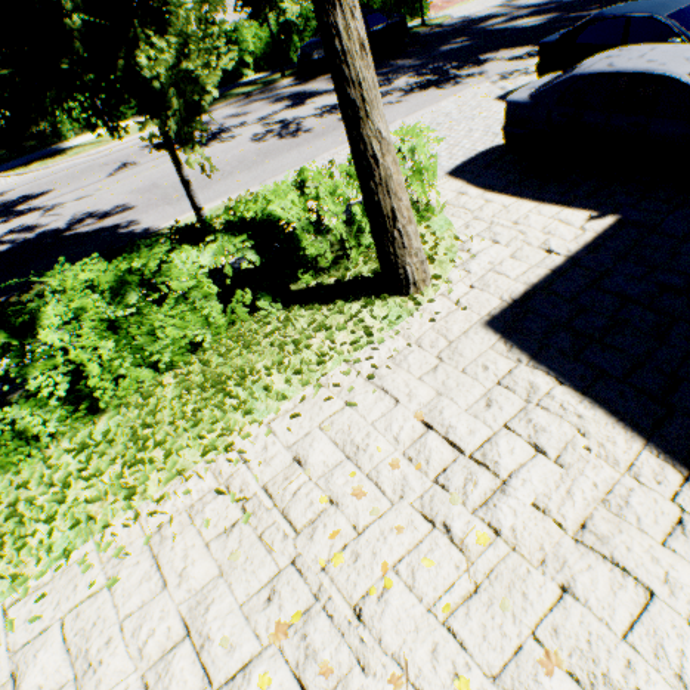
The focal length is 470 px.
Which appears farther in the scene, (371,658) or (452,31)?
(452,31)

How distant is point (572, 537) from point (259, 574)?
94.7 inches

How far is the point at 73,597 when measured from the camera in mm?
4114

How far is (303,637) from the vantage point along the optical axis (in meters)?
3.44

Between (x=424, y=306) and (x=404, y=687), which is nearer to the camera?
(x=404, y=687)

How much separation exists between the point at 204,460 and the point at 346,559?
1.85m

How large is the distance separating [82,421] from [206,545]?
7.93ft

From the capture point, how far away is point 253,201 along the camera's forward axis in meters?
6.50

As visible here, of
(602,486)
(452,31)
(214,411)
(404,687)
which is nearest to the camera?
(404,687)

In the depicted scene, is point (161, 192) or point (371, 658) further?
point (161, 192)

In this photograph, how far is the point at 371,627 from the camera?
3374 millimetres

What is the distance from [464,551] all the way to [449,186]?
653cm

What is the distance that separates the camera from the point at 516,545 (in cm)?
352

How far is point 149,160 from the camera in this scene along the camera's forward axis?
13944 mm

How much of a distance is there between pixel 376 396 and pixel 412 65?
15659 millimetres

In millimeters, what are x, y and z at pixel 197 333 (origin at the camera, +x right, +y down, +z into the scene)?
(-1823, -166, 6031)

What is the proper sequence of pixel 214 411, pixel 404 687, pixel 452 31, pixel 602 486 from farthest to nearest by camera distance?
pixel 452 31 → pixel 214 411 → pixel 602 486 → pixel 404 687

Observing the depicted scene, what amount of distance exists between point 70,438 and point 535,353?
5216mm

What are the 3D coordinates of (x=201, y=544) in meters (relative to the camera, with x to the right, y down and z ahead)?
(-1.19, 1.67, 4.18)

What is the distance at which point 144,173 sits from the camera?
13.0 meters

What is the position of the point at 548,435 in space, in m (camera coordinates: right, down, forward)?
(1.81, 0.79, 4.12)

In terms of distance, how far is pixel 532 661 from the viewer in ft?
9.82

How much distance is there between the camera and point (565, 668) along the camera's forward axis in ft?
9.58
